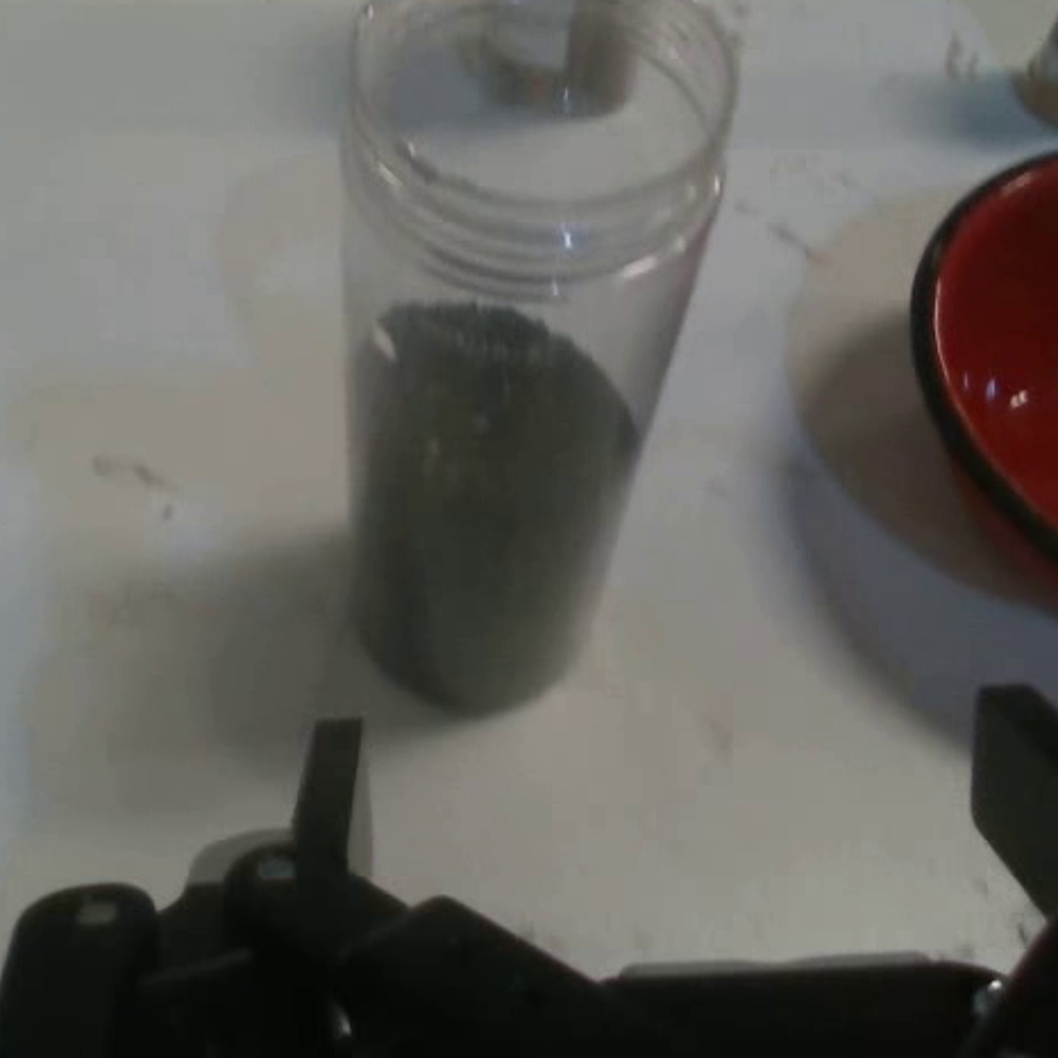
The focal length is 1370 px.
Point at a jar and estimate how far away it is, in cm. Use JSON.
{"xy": [534, 200], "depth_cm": 19.4}
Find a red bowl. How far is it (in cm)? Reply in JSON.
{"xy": [1025, 275], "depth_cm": 38.3}
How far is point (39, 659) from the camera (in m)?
0.34
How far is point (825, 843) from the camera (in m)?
0.33
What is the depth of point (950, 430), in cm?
33.1
